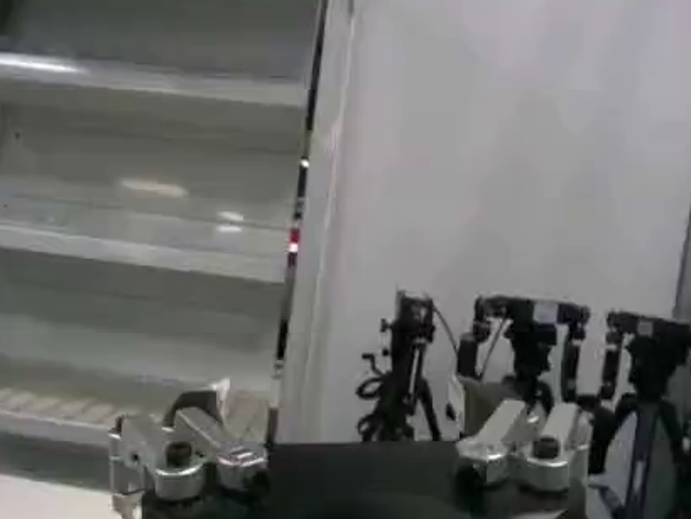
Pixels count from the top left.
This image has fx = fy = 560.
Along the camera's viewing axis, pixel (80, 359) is 5 feet out.
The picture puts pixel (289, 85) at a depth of 4 feet.
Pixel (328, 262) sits 5 feet from the camera.
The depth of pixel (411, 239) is 5 feet.
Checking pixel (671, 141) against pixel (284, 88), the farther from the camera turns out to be pixel (671, 141).
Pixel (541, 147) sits 5 feet from the camera.
